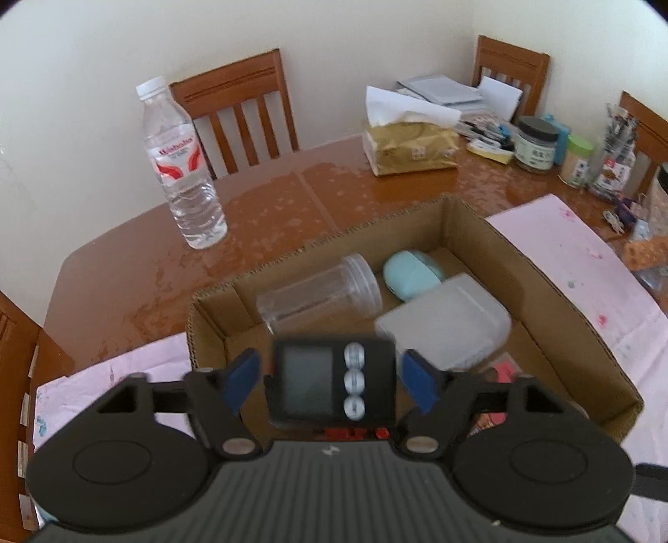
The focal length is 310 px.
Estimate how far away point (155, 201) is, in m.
1.063
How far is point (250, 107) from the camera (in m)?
0.930
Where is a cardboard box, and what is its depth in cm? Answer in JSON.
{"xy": [553, 342], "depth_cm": 19.4}
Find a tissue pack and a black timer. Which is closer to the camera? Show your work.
Tissue pack: at (397, 148), depth ≈ 39.4 cm
Black timer: at (325, 381), depth ≈ 14.5 cm
Depths: 14.5 < 39.4
Answer: black timer
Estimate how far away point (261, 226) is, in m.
0.390
